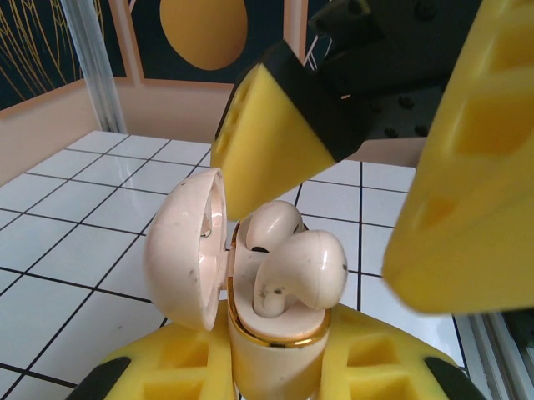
Q: Would turning the camera to the left make the lid at pixel (184, 258) drift toward the edge of the frame?
A: no
Q: After rotating the image 180 degrees, is the lid at pixel (184, 258) on the right or left of the tiny pale earbud at pixel (304, 268)?
A: right
